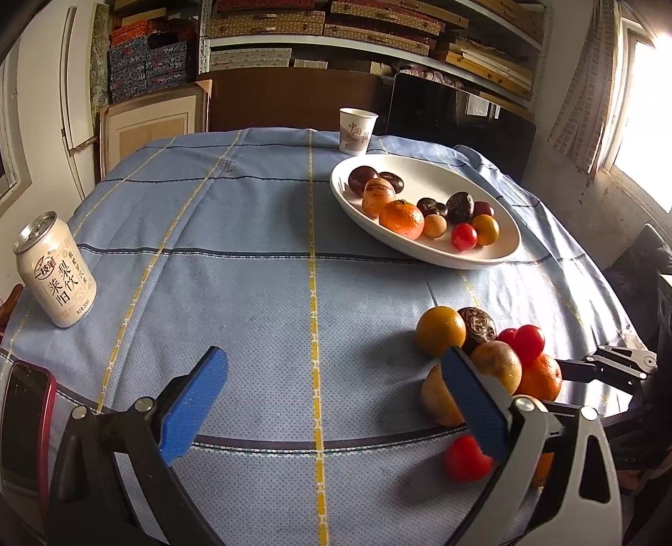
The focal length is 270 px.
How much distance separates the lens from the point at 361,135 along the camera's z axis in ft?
1.44

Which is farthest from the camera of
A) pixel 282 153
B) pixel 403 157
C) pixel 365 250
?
pixel 282 153

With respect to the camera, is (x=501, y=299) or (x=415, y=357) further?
(x=501, y=299)

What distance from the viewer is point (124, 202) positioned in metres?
0.27

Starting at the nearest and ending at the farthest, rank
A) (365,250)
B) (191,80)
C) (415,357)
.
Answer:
(415,357), (365,250), (191,80)

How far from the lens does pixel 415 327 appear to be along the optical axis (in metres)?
0.20

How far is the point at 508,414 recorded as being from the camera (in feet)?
0.20

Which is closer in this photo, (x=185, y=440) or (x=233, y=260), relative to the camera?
(x=185, y=440)

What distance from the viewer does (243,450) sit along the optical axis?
0.12 m

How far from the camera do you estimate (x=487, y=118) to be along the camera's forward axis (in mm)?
1081

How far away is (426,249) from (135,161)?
53.3 cm

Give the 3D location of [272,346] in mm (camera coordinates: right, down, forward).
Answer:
(-44, 51, 176)

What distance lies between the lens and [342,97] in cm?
106.7

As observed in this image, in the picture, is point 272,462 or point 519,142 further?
point 519,142

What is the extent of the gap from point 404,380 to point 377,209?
173mm

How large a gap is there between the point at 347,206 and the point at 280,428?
20.2cm

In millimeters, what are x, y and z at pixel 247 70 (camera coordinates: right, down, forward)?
(-409, -944, 918)

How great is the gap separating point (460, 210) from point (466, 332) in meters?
0.18

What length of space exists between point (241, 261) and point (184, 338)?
0.293 feet

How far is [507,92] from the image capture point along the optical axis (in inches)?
41.53

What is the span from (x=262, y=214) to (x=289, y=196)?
5.3cm

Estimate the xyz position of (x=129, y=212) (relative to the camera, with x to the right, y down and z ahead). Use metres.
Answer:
(-0.267, -0.079, 0.260)

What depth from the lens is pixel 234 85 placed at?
946 millimetres
